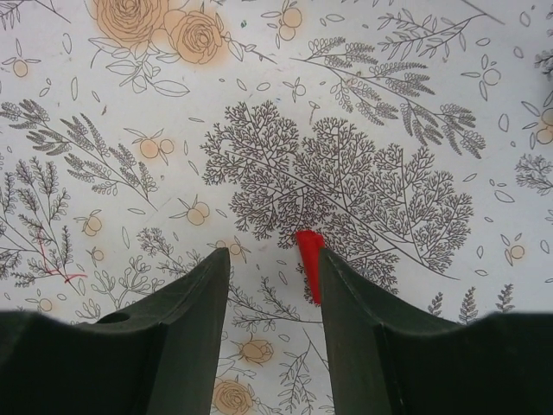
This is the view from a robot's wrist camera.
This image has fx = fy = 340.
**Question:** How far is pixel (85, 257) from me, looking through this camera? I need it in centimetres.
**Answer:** 21.3

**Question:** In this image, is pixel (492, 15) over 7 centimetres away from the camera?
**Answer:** Yes

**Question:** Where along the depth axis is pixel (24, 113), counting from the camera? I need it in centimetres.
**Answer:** 20.1

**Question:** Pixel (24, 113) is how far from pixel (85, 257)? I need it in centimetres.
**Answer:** 9.3

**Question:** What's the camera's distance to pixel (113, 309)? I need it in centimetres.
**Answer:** 21.8

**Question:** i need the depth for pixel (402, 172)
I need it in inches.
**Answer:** 7.2

